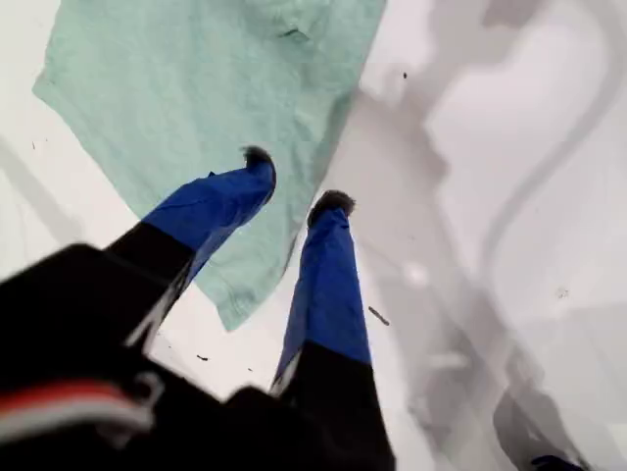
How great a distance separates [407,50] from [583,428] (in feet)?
0.676

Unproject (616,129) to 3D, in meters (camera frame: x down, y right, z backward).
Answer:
(-0.045, 0.128, -0.203)

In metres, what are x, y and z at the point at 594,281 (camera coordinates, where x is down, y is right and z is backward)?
(0.021, 0.130, -0.222)

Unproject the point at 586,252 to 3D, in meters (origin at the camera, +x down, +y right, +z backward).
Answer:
(0.008, 0.126, -0.221)

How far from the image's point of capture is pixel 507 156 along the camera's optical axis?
0.229 m

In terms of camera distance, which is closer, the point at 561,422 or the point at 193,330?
the point at 561,422

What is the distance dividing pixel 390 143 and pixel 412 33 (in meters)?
0.054

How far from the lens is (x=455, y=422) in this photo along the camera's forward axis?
0.278m

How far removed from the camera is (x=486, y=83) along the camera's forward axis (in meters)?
0.225

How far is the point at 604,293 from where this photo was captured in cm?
22.1

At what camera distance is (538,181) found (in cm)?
22.5

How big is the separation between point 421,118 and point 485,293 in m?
0.097

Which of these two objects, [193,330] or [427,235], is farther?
[193,330]

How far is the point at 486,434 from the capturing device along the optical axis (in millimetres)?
269

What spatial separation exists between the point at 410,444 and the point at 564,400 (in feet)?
0.314

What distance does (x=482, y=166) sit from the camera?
236 mm

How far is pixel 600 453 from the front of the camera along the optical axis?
0.238 metres

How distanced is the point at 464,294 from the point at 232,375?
0.189 m

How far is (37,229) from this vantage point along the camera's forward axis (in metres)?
0.442

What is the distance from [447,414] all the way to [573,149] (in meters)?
0.160
